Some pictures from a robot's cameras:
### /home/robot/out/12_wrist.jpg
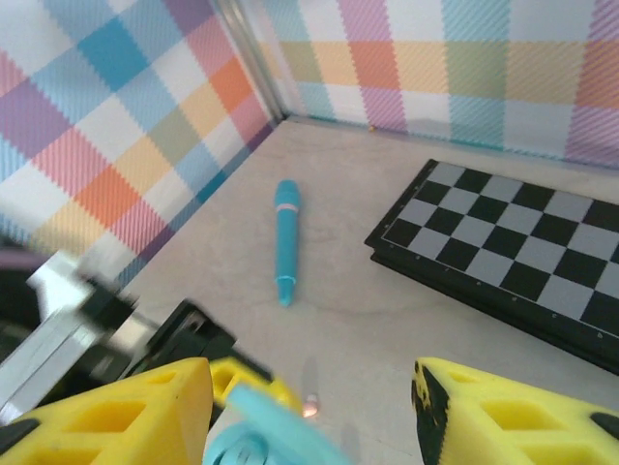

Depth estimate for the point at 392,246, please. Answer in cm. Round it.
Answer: The camera is separated from the point at 392,246 by 51 cm.
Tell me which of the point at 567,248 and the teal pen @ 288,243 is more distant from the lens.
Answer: Depth comparison of the point at 567,248 and the teal pen @ 288,243: the farther is the teal pen @ 288,243.
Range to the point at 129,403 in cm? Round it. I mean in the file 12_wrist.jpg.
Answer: The camera sees the point at 129,403 at a depth of 7 cm.
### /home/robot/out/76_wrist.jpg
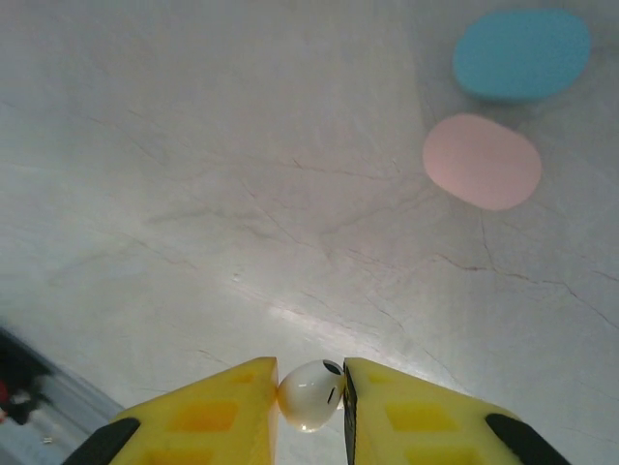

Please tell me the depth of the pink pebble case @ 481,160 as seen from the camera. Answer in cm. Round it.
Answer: The camera sees the pink pebble case @ 481,160 at a depth of 19 cm.
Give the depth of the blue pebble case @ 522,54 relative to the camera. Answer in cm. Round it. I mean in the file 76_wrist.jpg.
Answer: The distance from the camera to the blue pebble case @ 522,54 is 18 cm.
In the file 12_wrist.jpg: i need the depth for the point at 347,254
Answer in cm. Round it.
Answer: The distance between the lens and the point at 347,254 is 58 cm.
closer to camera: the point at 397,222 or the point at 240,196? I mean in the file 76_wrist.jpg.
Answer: Comparing the point at 397,222 and the point at 240,196, the smaller distance from the camera belongs to the point at 397,222.
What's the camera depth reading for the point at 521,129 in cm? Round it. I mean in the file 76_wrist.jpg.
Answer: The distance between the lens and the point at 521,129 is 21 cm.
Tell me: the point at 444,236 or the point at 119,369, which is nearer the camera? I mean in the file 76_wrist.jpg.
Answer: Weighing the point at 444,236 against the point at 119,369 for camera distance, the nearer is the point at 444,236.
